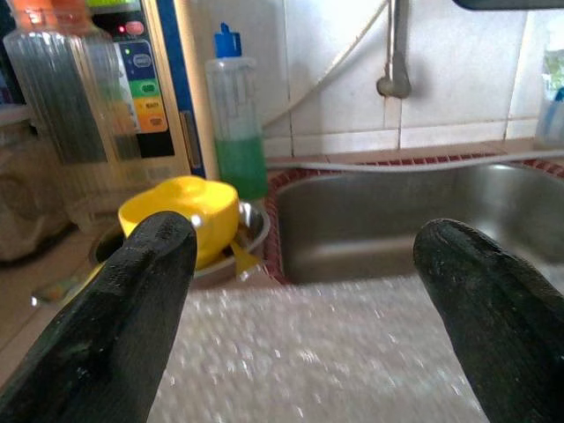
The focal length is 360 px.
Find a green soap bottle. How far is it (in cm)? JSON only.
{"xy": [230, 74], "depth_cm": 40.4}
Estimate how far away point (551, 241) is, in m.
0.50
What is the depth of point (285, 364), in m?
0.20
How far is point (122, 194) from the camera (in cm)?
42.7
